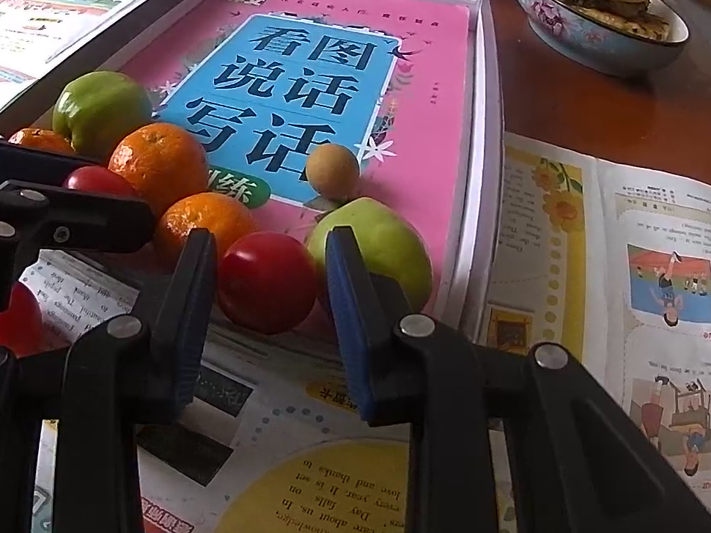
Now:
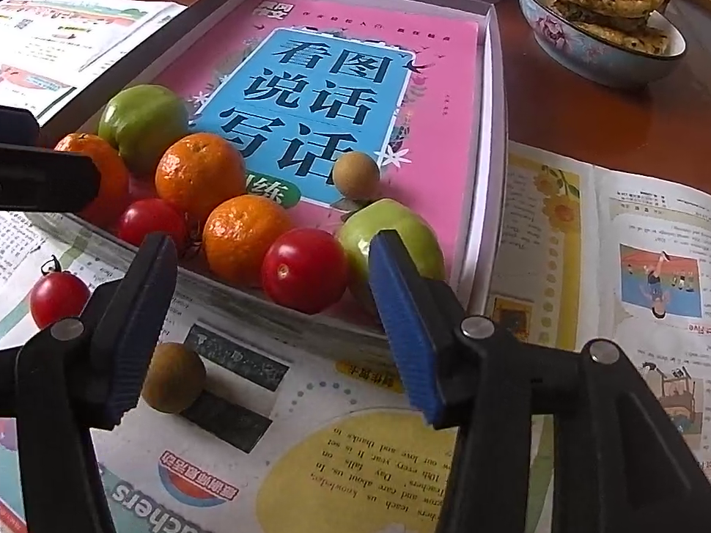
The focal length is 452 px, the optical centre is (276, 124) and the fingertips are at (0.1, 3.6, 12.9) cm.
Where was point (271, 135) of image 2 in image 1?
[241, 126]
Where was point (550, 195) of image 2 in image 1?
[550, 191]
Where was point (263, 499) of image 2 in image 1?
out of view
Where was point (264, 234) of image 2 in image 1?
[222, 237]
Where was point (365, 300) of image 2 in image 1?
[329, 309]
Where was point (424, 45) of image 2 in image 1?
[410, 31]
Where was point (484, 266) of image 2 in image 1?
[479, 272]
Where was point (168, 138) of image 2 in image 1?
[125, 128]
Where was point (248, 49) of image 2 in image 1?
[222, 36]
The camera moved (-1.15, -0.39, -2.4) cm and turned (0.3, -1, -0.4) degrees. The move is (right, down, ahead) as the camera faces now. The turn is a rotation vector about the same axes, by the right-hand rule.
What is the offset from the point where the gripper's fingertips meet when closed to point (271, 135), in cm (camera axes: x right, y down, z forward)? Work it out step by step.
Same point in image 1: (241, 126)
Lens distortion: small
With the camera's turn undone = (241, 126) rotated by (-0.3, 1, 0.4) degrees = (249, 128)
Shift in x = 249 - 271 = -22 px
Pixels from centre = 249 - 276 = -27 px
Depth = (focal length · move right - pixels from centre · move ahead) / shift = (452 · (-1.15) - (-27) · (-2.4)) / (-22) = (-519.8 - 64.8) / (-22) = -584.6 / (-22) = 26.6 cm
Right of the camera = (x - centre x) · depth / focal length = (271 - 276) · 26.6 / 452 = -0.3 cm
Down from the camera = (y - centre y) · depth / focal length = (135 - 124) · 26.6 / 452 = 0.6 cm
Offset = (right, down, depth) - fingertips = (-0.3, 0.6, 26.6) - (0.1, 3.6, 12.9) = (-0.4, -3.0, 13.7) cm
Between the fingers? no
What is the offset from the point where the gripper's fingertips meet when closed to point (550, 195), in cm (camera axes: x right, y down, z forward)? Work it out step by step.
Same point in image 1: (550, 191)
Lens distortion: too large to triangulate
Depth ≈ 22.6 cm
Right of the camera ≈ 16.0 cm
Down from the camera ≈ 4.2 cm
Offset = (right, down, depth) - fingertips = (16.0, 4.2, 22.6) - (0.1, 3.6, 12.9) = (15.9, 0.6, 9.7) cm
Between the fingers? no
